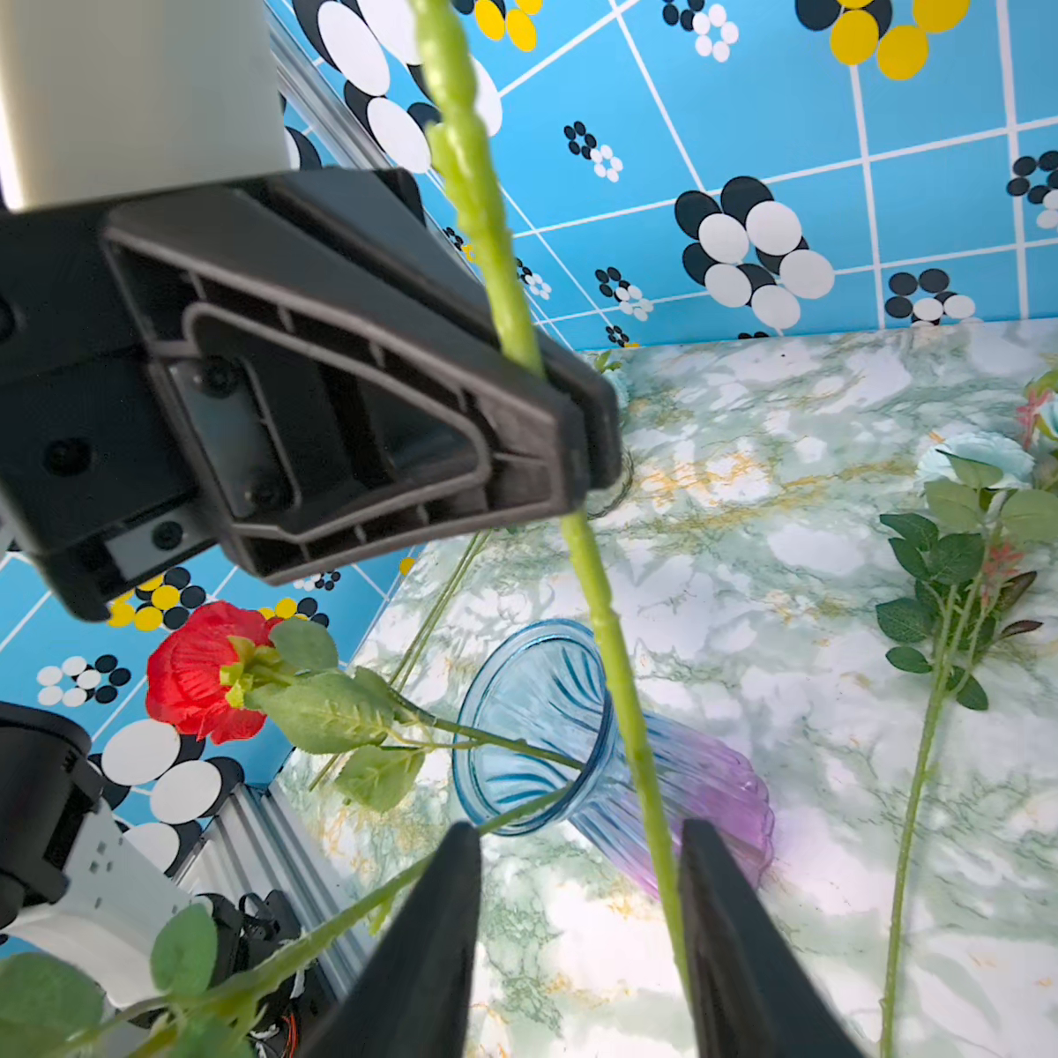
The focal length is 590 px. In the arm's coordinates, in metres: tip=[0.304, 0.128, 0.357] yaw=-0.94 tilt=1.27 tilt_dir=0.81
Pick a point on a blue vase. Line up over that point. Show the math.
Blue vase: pixel (557, 692)
Where the gripper would land: (905, 1037)
Offset right in the image ≈ -0.096 m
Offset up in the image ≈ 0.122 m
Image right, in the arm's axes = (cos(yaw), sin(yaw)) = (cos(-0.94), sin(-0.94)) = (0.590, -0.808)
Image up, in the arm's axes = (-sin(yaw), cos(yaw)) = (0.808, 0.590)
Move = offset right × image right + offset up × image up = -0.096 × (0.590, -0.808) + 0.122 × (0.808, 0.590) = (0.042, 0.150) m
Goal = tip + move = (0.304, 0.128) + (0.042, 0.150) = (0.346, 0.278) m
Length of the move = √(0.042² + 0.150²) = 0.156 m
Lined up before the move (within 0.02 m)? 0.156 ≥ 0.02, so no
